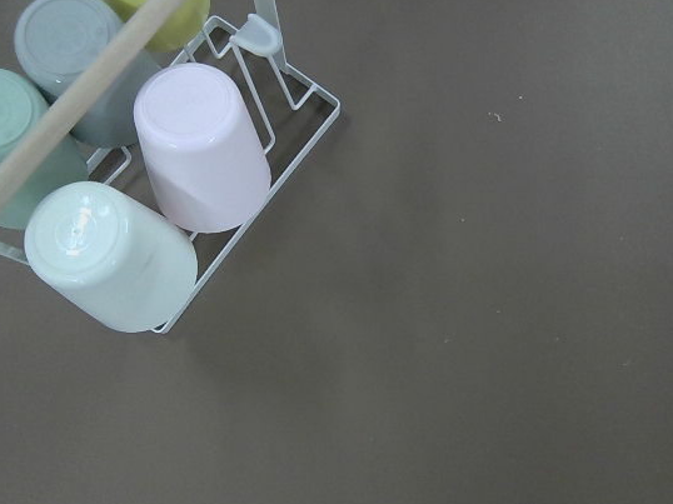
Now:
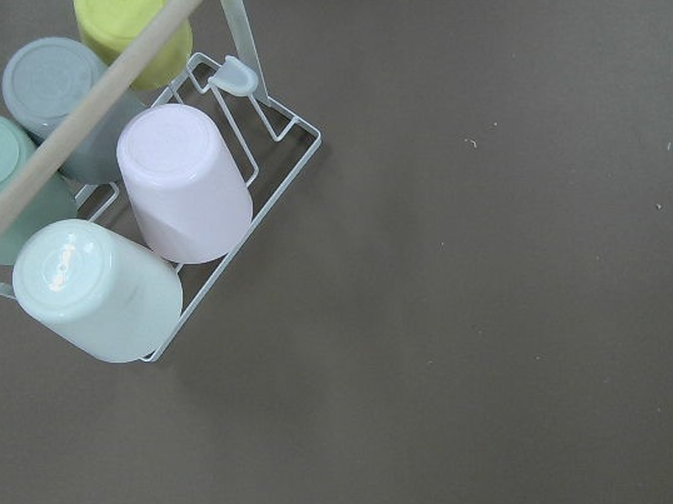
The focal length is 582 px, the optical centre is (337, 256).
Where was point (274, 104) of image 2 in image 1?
[292, 71]
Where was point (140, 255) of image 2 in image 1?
[155, 222]
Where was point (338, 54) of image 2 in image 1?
[359, 20]
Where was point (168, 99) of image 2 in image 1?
[186, 60]
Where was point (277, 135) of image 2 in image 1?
[295, 103]
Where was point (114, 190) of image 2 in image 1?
[126, 156]
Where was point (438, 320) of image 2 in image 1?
[457, 298]
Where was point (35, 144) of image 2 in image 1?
[48, 102]
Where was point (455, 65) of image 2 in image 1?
[481, 35]
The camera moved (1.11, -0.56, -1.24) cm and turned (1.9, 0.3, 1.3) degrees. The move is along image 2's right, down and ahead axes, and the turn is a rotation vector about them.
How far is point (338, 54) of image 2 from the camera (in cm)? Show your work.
Same point in image 1: (359, 20)
Lens distortion: small
Corrected for the turn = (359, 20) rotated by (-1.9, -0.3, -1.3) degrees = (351, 42)
Parallax in x = 351 - 338 = 13 px
Pixels from centre = 351 - 337 = 14 px
Depth = (focal length × move right - pixels from centre × move ahead) / parallax = (582 × 1.11 - 14 × (-1.24)) / 13 = (646.02 - (-17.36)) / 13 = 663.38 / 13 = 51.0 cm
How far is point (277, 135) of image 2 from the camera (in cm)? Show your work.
Same point in image 1: (295, 103)
Lens distortion: small
Corrected for the turn = (295, 103) rotated by (-1.9, -0.3, -1.3) degrees = (289, 124)
Parallax in x = 289 - 277 = 12 px
Pixels from centre = 289 - 337 = -48 px
Depth = (focal length × move right - pixels from centre × move ahead) / parallax = (582 × 1.11 - (-48) × (-1.24)) / 12 = (646.02 - 59.52) / 12 = 586.5 / 12 = 48.9 cm
